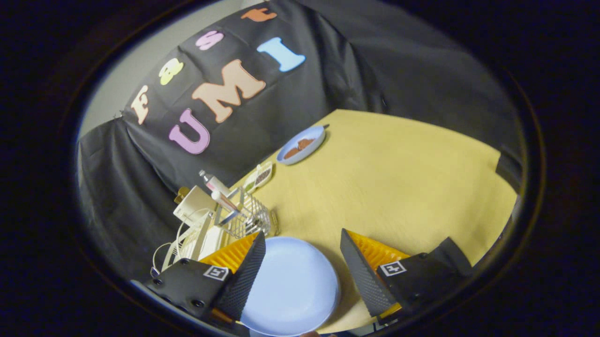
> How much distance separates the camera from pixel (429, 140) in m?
0.207
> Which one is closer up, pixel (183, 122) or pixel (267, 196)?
pixel (267, 196)
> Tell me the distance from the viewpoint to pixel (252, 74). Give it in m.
0.630
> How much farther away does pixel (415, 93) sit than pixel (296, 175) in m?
0.090
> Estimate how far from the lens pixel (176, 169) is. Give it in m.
0.825
